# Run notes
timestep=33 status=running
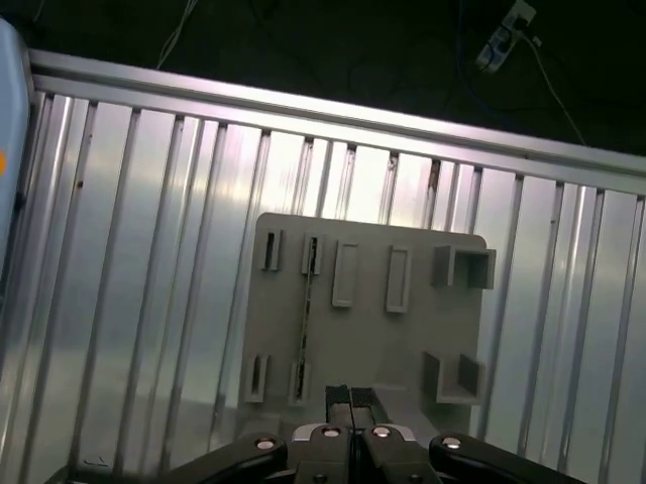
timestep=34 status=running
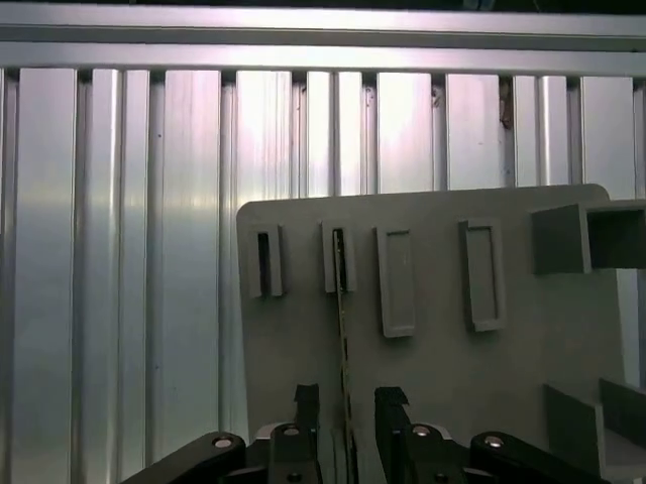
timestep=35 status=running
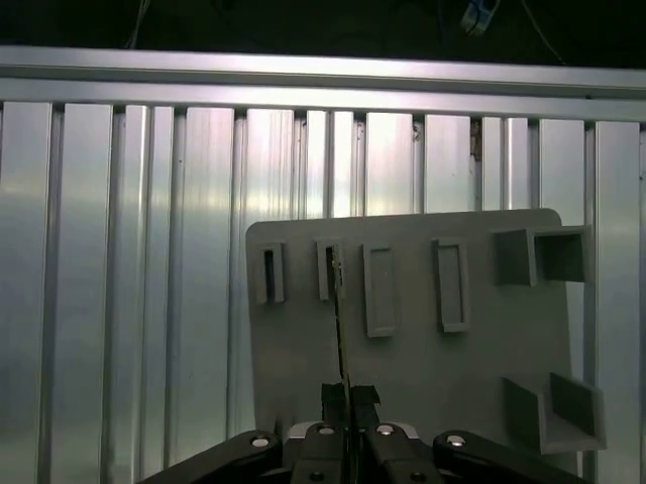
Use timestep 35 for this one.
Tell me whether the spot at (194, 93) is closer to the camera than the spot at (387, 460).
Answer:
No.
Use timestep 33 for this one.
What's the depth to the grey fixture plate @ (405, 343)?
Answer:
0.353 m.
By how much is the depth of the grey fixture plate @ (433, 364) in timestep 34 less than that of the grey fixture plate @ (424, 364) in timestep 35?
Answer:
0.041 m.
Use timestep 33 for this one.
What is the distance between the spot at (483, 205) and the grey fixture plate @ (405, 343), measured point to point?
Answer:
0.147 m.
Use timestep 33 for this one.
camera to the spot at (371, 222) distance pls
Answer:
0.364 m.
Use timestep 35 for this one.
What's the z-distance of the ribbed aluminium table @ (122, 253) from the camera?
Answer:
0.260 m.
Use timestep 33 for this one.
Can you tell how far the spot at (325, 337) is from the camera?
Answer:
0.351 m.
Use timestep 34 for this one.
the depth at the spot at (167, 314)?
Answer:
0.219 m.
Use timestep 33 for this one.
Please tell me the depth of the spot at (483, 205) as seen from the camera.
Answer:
0.369 m.
